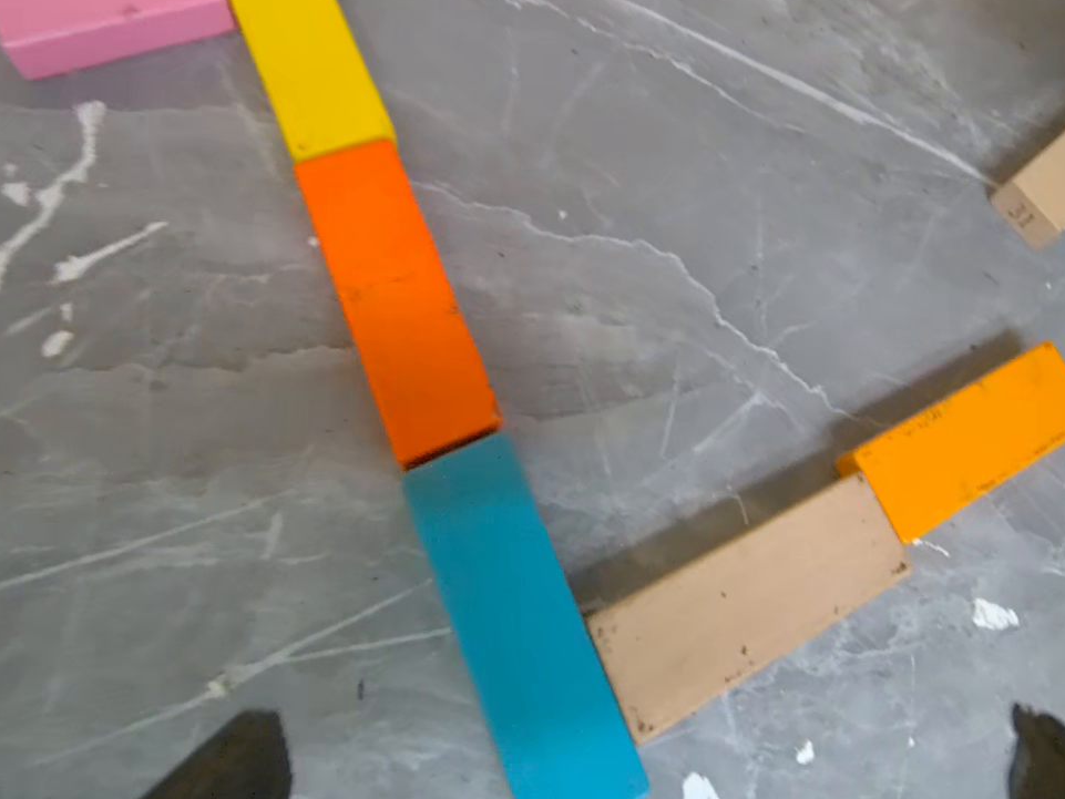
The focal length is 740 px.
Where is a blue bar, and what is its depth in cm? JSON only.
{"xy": [564, 740], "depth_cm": 17.6}
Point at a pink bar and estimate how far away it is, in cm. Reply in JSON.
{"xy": [105, 2], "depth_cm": 21.8}
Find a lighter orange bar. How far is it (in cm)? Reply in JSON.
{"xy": [949, 454], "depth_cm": 22.4}
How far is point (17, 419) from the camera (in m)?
0.187
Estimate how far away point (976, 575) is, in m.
0.227
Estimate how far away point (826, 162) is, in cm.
27.4
